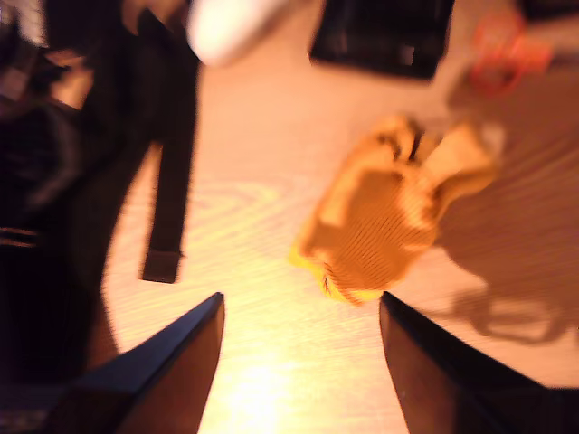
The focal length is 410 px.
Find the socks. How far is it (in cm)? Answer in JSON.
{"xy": [389, 217], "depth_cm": 23.2}
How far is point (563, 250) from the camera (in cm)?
24.9
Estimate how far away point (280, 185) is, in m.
0.286
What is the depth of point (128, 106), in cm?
30.6
